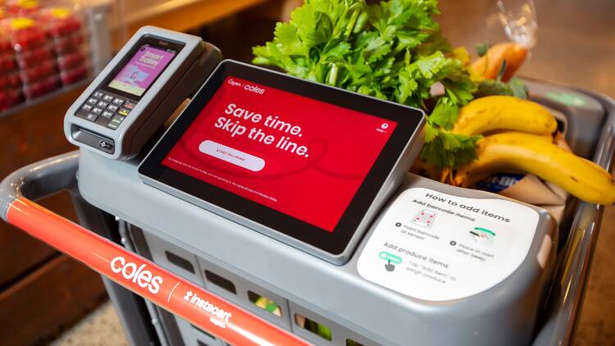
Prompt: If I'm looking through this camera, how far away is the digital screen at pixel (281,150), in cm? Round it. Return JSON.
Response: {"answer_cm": 86}

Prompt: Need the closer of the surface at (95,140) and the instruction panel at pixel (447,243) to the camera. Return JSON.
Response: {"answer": "instruction panel at pixel (447,243)"}

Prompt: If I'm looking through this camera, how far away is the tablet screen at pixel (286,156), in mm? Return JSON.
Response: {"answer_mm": 853}

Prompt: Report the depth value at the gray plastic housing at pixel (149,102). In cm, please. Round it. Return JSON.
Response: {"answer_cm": 90}

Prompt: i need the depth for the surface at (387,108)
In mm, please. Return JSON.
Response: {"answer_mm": 841}

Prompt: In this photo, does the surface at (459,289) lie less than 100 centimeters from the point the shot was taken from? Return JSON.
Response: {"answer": true}

